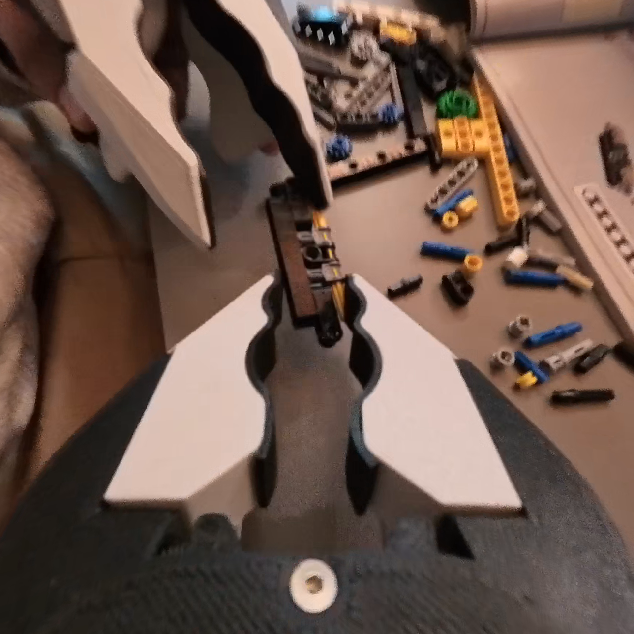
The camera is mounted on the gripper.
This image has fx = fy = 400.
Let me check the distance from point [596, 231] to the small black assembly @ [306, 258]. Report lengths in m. 0.143 m.
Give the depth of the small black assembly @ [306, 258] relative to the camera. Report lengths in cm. 14.9 cm.
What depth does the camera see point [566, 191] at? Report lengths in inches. 7.7 in.
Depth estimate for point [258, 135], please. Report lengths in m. 0.173 m.
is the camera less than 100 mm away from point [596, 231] No.
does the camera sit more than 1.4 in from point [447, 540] Yes.
